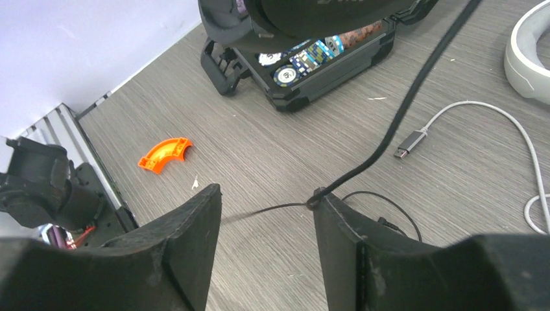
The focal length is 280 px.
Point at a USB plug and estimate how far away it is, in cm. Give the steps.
Position in the image: (417, 135)
Edge pixels: (396, 157), (422, 131)
Size in the image = sqrt((422 - 396)^2 + (157 - 131)^2) = 37 px
Actual size ≈ 4.7 cm
Depth = focal length * actual size / size in the image = 280 * 4.7 / 37 = 35.6 cm
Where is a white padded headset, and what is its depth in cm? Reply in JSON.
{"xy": [528, 74], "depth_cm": 31.8}
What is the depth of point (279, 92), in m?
0.39
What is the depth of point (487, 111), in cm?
35.3
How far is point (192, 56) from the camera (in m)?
0.57
